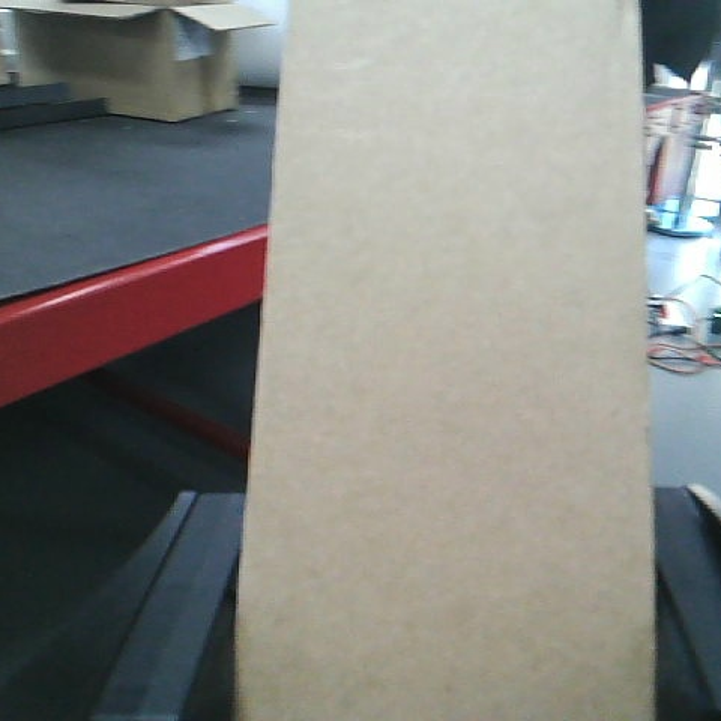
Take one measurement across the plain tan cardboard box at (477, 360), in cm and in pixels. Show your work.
Actual size ≈ 4.5 cm
Endpoints: (259, 360), (646, 360)
Apparent size = 646 - 259 = 387 px
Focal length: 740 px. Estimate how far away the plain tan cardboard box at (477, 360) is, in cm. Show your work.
Depth = focal length * actual size / apparent size = 740 * 4.5 / 387 = 8.6 cm
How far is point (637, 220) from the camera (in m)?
0.089
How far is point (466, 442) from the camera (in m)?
0.084
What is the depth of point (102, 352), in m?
0.872
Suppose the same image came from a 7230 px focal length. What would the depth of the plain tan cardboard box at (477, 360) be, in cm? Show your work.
Depth = focal length * actual size / apparent size = 7230 * 4.5 / 387 = 84.1 cm
